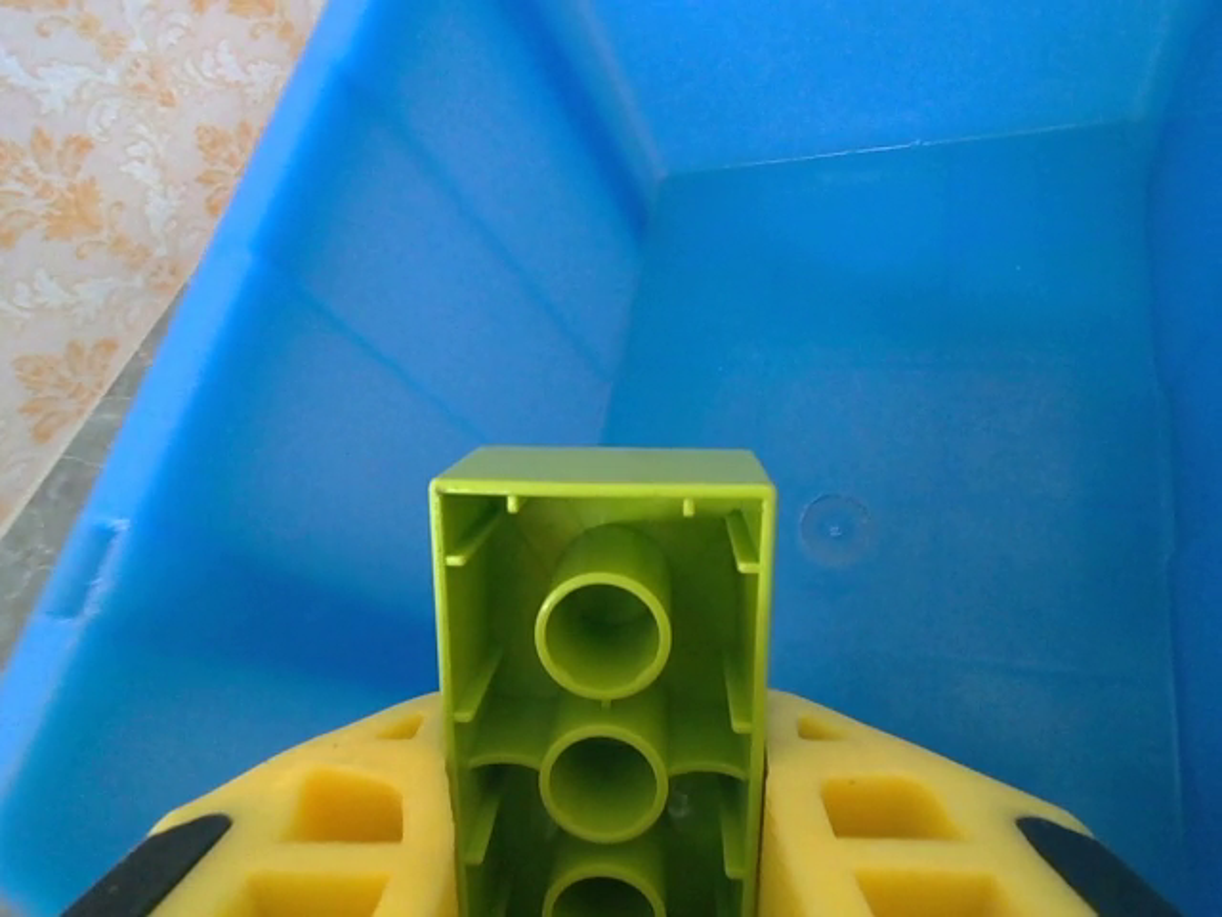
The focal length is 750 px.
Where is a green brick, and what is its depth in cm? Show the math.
Location: (604, 574)
Edges: (442, 682), (764, 682)
Span in the image = 764 - 442 = 322 px
True span ≈ 3.2 cm
Depth = focal length × true span / span in the image = 750 × 3.2 / 322 = 7.5 cm
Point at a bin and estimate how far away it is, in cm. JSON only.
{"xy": [892, 249], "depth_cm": 19.1}
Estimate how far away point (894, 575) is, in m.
0.16
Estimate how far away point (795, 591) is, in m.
0.17
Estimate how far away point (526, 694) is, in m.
0.09
